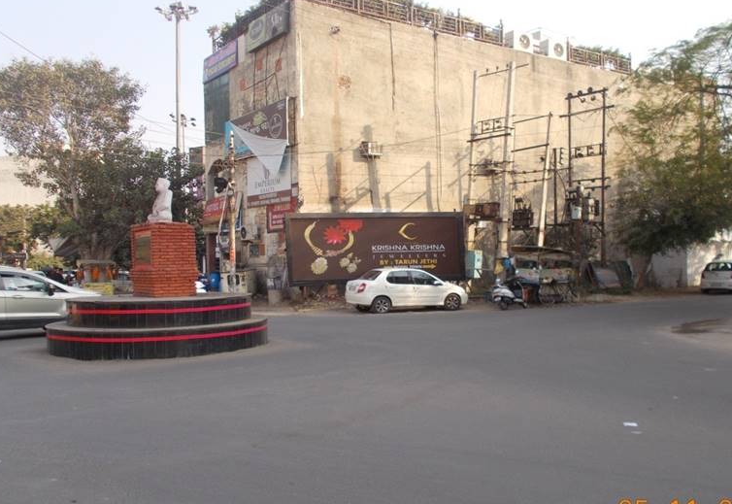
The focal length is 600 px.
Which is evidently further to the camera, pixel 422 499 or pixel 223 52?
pixel 223 52

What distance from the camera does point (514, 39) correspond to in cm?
3100

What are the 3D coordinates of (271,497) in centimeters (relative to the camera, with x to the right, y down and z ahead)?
(-64, 167, 401)

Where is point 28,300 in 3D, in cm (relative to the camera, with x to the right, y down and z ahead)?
(-705, 102, 1257)

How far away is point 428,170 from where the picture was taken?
27.6 meters

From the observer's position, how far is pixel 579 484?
13.8 ft

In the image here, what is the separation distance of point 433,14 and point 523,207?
1026cm

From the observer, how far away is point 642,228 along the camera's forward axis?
92.2ft

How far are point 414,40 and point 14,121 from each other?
19.7 m

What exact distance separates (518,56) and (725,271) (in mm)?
14588

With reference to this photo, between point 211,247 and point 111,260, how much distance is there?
5.28 meters

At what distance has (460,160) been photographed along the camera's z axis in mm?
28725

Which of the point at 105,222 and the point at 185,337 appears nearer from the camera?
the point at 185,337

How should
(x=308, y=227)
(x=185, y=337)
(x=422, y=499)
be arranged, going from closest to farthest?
(x=422, y=499)
(x=185, y=337)
(x=308, y=227)

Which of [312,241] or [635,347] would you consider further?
[312,241]

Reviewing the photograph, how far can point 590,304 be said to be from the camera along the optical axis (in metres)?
23.0

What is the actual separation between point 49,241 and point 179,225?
38486 millimetres

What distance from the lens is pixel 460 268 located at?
25.6m

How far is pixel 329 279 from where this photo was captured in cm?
2332

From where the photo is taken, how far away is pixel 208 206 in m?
30.9

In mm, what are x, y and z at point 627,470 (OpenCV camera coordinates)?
(2000, 1668, 4469)

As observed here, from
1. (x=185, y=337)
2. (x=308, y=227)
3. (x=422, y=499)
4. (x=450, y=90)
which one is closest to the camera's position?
(x=422, y=499)

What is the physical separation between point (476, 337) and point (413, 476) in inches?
319
